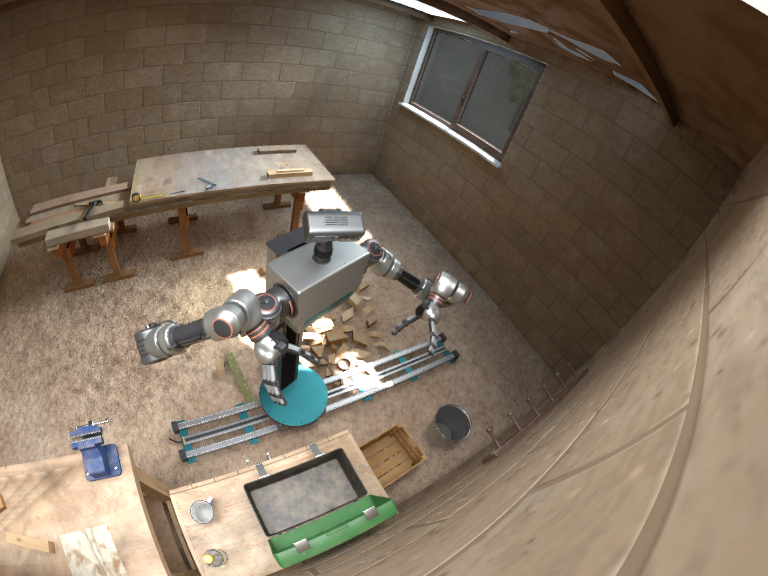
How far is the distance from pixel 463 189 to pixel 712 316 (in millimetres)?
3518

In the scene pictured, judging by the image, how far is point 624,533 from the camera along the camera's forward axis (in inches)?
3.84

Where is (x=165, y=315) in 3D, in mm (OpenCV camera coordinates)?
(-1766, 222, 2232)

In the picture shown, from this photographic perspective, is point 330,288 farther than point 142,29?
No

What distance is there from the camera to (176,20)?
199.8cm

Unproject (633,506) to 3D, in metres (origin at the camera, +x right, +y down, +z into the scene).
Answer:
(0.137, 0.120, 0.114)

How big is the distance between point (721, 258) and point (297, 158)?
3.293m

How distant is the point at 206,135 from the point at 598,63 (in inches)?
155.98

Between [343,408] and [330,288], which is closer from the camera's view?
[330,288]

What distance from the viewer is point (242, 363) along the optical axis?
7.185 ft

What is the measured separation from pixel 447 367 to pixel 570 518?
2623 mm

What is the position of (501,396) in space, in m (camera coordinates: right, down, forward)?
(1.024, 0.946, 2.621)

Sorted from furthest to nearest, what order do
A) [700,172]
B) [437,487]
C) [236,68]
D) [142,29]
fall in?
[236,68] → [142,29] → [700,172] → [437,487]

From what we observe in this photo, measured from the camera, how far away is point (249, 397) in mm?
2008

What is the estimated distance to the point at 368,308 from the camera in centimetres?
290.1

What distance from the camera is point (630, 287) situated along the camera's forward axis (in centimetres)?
218.6

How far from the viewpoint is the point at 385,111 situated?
4216 mm

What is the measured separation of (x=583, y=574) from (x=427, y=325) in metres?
2.919

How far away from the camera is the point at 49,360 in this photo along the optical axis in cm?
154.3

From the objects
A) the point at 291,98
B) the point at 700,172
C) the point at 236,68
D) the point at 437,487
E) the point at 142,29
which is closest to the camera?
the point at 437,487

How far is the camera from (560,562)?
11.6 centimetres

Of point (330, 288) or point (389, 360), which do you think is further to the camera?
point (389, 360)

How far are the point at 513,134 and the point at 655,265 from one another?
6.061ft
